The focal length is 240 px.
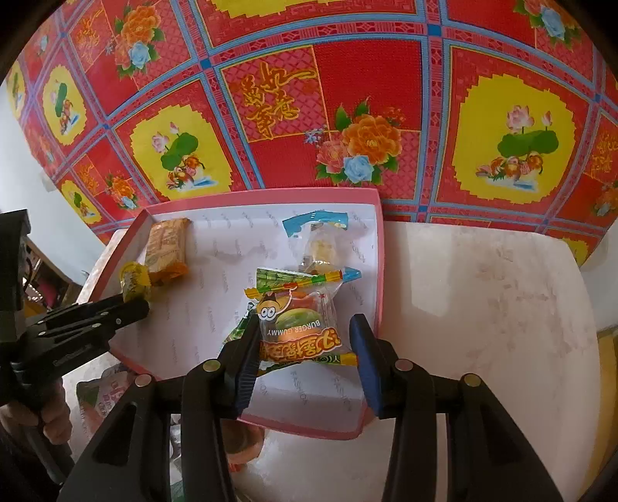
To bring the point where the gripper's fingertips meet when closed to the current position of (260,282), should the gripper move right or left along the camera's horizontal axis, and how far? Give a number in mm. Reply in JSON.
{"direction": "left", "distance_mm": 33}

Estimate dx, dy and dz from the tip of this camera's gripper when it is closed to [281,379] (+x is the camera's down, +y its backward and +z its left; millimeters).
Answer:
(40, -7, 19)

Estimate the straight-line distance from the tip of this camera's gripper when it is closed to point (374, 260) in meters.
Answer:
0.074

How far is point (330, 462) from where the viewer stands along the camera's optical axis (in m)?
0.100

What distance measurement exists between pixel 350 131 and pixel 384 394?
0.156 m

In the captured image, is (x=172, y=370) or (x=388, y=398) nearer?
(x=388, y=398)

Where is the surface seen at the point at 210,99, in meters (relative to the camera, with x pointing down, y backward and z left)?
(-0.119, -0.137, 0.074)

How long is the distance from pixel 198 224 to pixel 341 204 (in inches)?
6.29

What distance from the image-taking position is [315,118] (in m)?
0.144

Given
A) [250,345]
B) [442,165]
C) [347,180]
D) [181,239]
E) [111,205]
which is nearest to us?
[250,345]

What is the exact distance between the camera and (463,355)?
0.392 ft

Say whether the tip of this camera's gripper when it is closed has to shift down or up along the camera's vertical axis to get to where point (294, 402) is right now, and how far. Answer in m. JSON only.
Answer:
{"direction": "down", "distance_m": 0.051}

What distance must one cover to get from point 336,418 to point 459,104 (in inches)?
8.21

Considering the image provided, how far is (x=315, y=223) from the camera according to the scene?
7.16 inches

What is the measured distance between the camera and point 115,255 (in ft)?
0.697

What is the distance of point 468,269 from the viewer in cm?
15.3

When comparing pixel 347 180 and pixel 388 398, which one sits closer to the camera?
pixel 388 398

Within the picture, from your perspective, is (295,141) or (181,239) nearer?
(295,141)

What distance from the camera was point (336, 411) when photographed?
0.118 m

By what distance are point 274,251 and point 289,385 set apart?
10.9cm

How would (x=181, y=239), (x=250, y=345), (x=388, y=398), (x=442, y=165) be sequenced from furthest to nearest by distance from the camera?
(x=181, y=239) > (x=442, y=165) > (x=250, y=345) > (x=388, y=398)

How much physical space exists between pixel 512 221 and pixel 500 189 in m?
0.047

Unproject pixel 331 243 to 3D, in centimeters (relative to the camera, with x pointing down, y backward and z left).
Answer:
(-1.1, -17.2, -1.6)

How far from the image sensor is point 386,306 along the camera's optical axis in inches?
6.08

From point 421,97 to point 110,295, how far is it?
0.347 meters

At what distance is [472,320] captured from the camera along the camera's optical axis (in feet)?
0.428

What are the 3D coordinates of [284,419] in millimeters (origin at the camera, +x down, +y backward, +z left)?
(98, -121, 16)
